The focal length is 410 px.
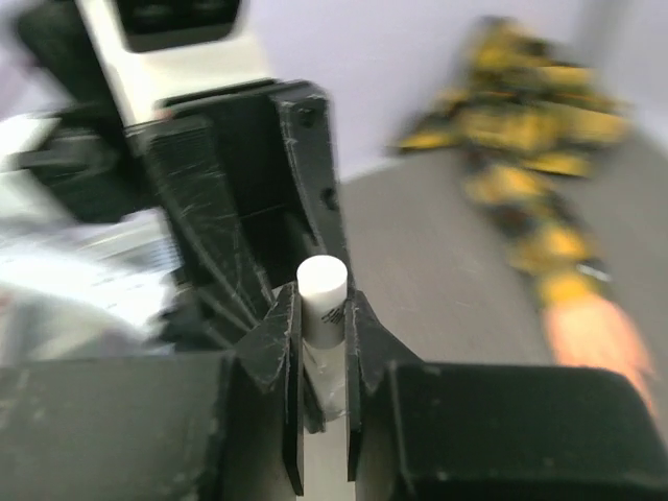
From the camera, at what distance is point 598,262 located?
0.534 metres

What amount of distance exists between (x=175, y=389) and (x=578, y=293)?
53.9cm

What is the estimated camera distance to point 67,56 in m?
0.179

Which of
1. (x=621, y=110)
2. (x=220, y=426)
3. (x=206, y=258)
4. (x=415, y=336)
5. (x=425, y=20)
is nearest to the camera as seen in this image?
(x=220, y=426)

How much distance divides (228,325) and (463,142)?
0.578 metres

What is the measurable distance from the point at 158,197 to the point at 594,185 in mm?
653

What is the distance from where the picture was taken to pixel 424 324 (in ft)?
1.729

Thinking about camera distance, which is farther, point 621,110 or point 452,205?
point 621,110

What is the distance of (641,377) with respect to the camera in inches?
17.55

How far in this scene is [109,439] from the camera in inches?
1.34

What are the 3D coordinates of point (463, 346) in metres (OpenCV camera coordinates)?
(0.158, 0.118, 0.501)

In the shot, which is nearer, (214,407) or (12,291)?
(214,407)

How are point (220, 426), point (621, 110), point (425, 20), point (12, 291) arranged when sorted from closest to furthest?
point (220, 426) < point (12, 291) < point (425, 20) < point (621, 110)

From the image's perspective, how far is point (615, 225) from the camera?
56.3 centimetres

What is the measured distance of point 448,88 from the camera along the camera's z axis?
742 mm

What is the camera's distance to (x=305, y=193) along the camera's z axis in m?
0.166

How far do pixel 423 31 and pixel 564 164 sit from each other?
0.994ft

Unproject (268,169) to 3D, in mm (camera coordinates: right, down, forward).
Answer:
(-28, -34, 171)

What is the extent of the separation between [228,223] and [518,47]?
0.683 metres

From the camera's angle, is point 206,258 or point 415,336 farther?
point 415,336

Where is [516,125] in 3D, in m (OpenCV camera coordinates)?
(0.279, -0.192, 0.629)

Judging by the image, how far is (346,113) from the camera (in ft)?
2.307

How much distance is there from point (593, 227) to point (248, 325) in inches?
22.70
